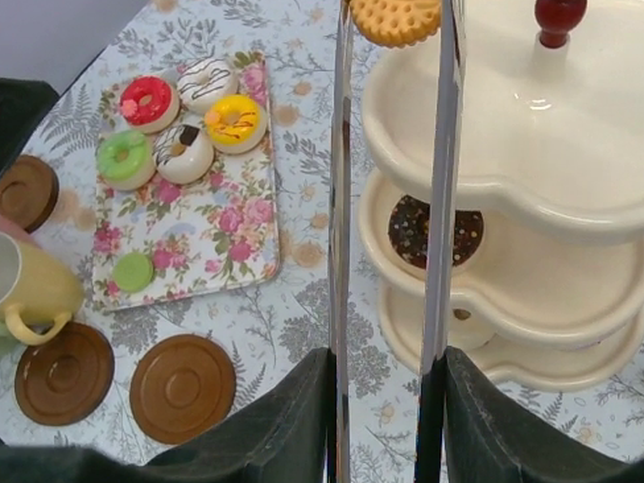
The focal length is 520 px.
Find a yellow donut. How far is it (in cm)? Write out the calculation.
Location: (235, 120)
Opposite edges: (209, 137), (263, 109)
Apparent span = √((263 - 209)² + (137 - 109)²) = 61 px
Actual span ≈ 6.7 cm
Distance from the camera = focal length · actual span / apparent span = 520 · 6.7 / 61 = 57.1 cm
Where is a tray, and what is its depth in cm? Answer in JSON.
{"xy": [209, 232], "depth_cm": 56.8}
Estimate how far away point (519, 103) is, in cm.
27.7
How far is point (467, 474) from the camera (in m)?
0.097
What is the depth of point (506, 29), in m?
0.292
